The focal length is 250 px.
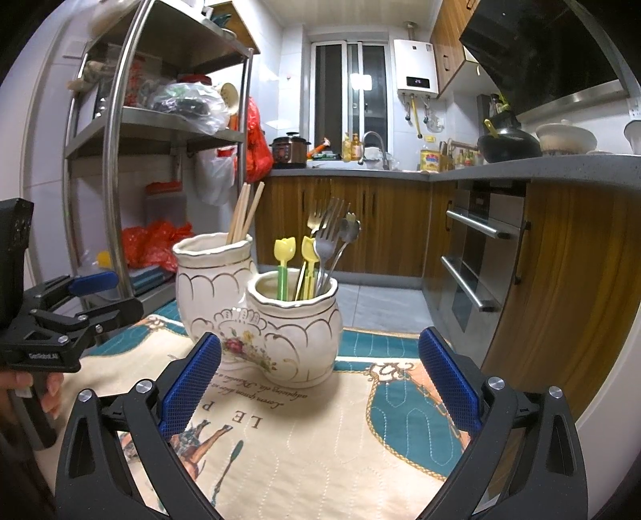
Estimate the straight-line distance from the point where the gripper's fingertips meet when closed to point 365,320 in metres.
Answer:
1.21

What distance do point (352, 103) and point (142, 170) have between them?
1.92 metres

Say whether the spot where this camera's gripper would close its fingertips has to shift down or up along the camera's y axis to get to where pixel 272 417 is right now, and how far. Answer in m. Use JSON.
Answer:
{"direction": "down", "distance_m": 0.096}

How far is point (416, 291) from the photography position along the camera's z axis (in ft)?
5.25

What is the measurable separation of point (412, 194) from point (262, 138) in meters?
1.01

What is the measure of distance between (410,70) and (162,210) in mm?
2030

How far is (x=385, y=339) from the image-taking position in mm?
289

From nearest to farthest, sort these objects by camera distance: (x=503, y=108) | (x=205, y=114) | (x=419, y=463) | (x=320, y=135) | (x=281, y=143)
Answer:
(x=419, y=463), (x=205, y=114), (x=503, y=108), (x=281, y=143), (x=320, y=135)

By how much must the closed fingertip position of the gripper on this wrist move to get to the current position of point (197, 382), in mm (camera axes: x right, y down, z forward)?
(-48, 9, -52)

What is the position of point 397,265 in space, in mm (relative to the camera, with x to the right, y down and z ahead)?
(509, 5, 1605)

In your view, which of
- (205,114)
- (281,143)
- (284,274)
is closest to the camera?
(284,274)

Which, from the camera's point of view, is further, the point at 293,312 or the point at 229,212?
the point at 229,212

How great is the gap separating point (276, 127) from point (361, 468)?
7.251ft

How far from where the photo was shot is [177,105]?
1.444ft

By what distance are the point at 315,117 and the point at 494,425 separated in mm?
2443

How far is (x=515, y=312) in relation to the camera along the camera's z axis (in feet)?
1.43

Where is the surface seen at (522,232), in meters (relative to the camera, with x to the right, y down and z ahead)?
(0.466, -0.075, 0.427)

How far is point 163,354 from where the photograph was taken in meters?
0.24

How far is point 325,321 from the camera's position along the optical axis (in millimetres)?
200

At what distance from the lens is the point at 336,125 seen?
201.4 cm

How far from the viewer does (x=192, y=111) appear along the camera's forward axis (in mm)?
479

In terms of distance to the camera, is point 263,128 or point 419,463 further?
point 263,128

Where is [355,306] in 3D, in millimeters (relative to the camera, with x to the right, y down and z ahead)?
(200, 251, 1439)

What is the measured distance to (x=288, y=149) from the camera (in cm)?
161.7

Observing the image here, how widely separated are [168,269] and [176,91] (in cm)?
46.8

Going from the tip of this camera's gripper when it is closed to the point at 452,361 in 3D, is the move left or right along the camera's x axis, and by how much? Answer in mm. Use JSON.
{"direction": "right", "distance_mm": 46}

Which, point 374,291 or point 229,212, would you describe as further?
point 374,291
